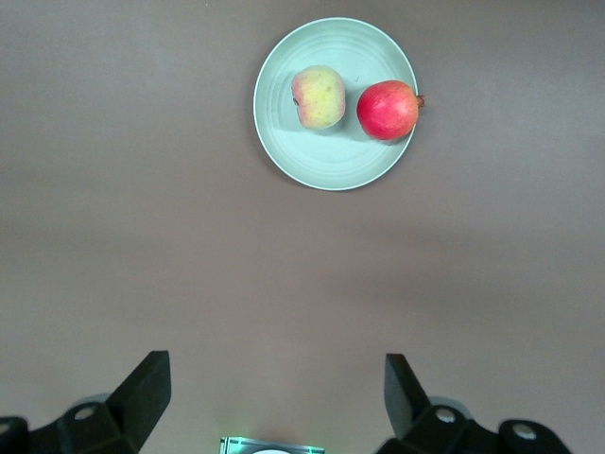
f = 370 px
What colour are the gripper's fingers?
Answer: Black
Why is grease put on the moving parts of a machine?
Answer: It reduces friction and wear between the parts.
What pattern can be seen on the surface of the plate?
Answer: Faint concentric rings
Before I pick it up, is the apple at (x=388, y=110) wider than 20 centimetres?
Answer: No.
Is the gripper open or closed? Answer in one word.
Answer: Open
